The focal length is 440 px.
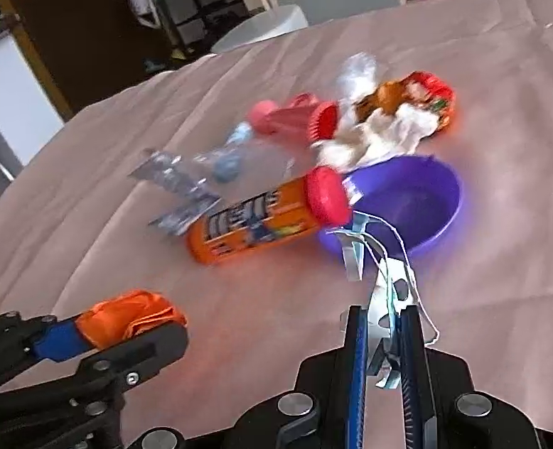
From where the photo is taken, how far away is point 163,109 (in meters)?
0.53

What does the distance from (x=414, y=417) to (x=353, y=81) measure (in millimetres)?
260

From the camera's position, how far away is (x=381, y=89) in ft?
0.82

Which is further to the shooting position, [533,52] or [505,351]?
[533,52]

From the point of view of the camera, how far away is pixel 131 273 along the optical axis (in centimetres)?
29.5

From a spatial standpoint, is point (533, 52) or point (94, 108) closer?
point (533, 52)

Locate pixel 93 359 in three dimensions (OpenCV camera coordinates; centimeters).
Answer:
(-7.2, 5.0, 15.2)

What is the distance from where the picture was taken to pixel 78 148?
592 millimetres

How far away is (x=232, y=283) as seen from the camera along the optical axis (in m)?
0.24

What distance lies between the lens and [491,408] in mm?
69

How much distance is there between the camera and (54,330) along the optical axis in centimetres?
18.4

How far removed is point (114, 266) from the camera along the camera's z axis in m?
0.31

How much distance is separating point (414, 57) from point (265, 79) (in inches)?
6.48

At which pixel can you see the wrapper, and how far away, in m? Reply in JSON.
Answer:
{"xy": [127, 312], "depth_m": 0.205}

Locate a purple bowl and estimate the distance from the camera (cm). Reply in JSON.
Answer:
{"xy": [415, 202], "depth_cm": 22.2}

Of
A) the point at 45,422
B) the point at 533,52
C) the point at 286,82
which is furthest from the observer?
the point at 286,82

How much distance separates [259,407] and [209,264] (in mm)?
187

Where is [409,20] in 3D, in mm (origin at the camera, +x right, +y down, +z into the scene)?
(137, -224, 425)

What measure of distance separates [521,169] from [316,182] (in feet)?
0.36
